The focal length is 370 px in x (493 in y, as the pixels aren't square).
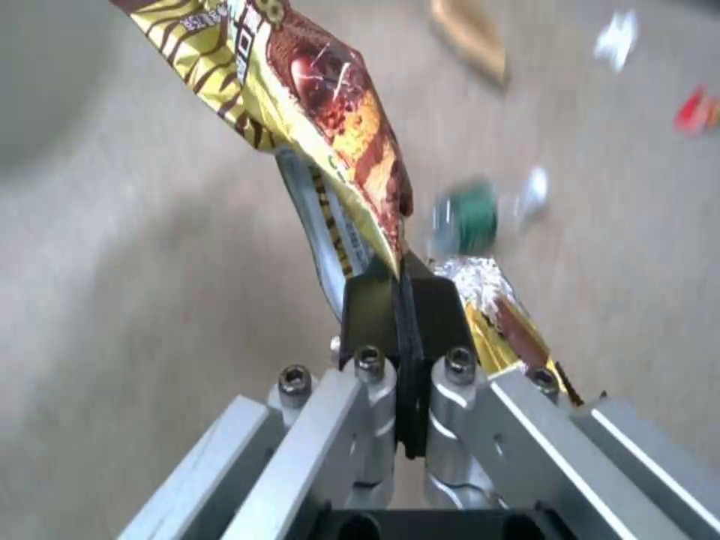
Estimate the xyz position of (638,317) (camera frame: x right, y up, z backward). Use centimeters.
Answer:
(29.7, -3.8, -38.5)

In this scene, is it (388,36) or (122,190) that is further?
(388,36)

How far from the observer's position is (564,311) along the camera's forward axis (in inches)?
15.24

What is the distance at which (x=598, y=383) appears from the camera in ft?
1.140

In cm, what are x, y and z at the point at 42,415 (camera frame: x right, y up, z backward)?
(-31.7, -10.9, -36.2)

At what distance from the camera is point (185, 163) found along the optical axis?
50.2 centimetres

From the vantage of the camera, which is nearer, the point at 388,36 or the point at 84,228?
the point at 84,228

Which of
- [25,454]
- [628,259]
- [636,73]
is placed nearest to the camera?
[25,454]

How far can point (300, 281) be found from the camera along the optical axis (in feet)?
1.404

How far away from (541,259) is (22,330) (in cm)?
58.4

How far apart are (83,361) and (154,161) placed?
0.220 m

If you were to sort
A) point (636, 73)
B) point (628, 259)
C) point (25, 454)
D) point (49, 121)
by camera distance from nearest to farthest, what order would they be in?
point (25, 454) < point (628, 259) < point (49, 121) < point (636, 73)

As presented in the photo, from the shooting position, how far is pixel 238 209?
1.528ft

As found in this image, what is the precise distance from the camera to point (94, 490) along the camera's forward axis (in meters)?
0.330

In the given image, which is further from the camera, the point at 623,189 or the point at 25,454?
the point at 623,189

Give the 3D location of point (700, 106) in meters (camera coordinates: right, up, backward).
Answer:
(0.550, 0.199, -0.585)

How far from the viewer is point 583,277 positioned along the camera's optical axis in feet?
1.345

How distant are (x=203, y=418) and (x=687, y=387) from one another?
0.469 meters

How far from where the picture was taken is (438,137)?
0.534m

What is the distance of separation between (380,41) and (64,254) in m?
0.553

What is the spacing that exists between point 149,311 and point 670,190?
0.665m

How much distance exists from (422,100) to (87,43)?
60.7 centimetres

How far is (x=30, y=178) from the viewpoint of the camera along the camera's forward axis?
489 millimetres
